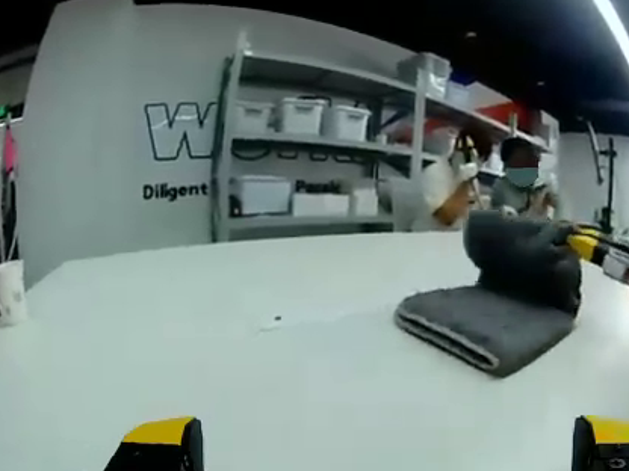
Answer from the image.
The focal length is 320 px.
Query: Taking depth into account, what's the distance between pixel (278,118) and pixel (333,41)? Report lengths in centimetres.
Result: roughly 128.1 centimetres
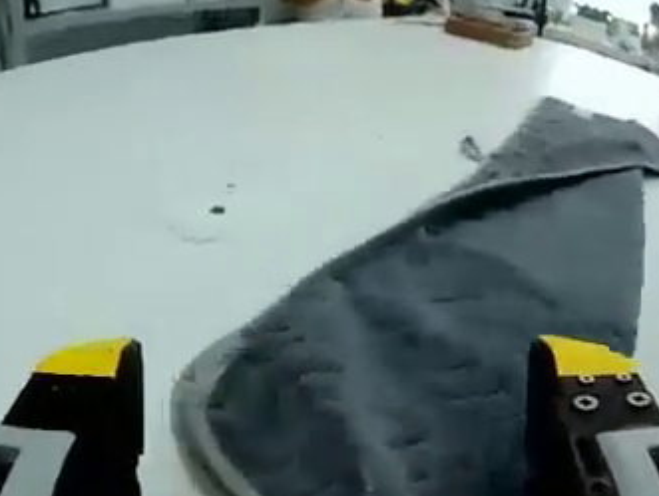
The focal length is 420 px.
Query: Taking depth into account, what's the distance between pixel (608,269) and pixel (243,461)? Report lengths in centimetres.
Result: roughly 25.0 centimetres
